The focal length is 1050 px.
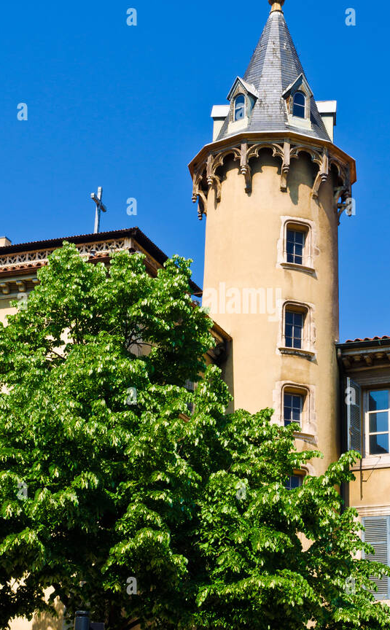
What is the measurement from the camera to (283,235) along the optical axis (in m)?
33.3

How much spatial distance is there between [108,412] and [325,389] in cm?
1335

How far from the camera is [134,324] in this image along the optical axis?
75.2ft

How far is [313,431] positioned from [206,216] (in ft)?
28.0

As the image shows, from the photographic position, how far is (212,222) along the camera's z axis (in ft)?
115

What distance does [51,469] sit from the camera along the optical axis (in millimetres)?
19209

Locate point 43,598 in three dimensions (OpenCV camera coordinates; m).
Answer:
(-3.04, 5.68, 21.19)

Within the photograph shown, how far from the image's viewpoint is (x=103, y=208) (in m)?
34.8

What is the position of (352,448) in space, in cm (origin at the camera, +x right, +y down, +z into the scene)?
(476, 404, 3162)

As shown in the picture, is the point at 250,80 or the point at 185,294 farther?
the point at 250,80

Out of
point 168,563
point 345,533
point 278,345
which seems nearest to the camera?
point 168,563

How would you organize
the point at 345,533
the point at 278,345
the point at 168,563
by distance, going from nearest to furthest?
the point at 168,563 → the point at 345,533 → the point at 278,345

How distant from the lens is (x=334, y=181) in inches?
1402

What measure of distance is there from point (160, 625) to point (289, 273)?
14209 mm

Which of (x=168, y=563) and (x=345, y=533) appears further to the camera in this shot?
(x=345, y=533)

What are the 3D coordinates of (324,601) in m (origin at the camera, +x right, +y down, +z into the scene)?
(2.73, 6.07, 22.08)

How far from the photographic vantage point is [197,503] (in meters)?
20.7

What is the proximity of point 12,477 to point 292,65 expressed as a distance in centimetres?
2317

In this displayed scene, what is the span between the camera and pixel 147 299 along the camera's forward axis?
885 inches

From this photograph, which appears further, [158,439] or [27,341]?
[27,341]

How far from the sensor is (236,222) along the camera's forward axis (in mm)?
33822

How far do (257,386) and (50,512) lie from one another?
13.3 metres

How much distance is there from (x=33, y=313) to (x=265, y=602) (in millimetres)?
8157
